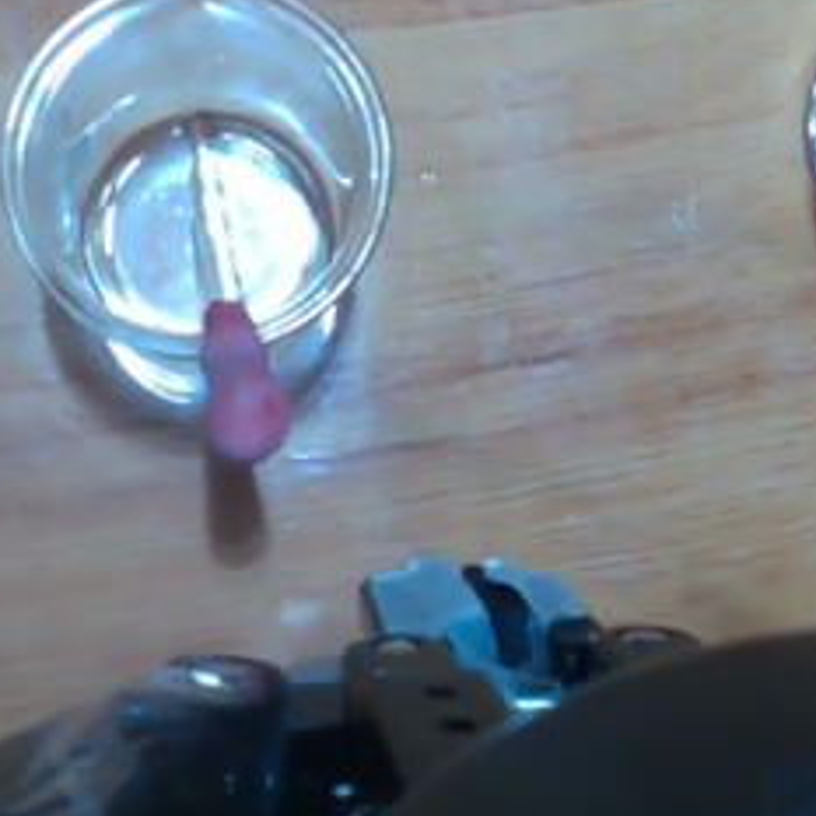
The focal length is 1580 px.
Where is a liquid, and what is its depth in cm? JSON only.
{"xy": [211, 229], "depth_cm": 37.6}
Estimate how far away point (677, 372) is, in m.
0.368
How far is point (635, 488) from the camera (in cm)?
36.5
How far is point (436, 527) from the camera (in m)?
0.365
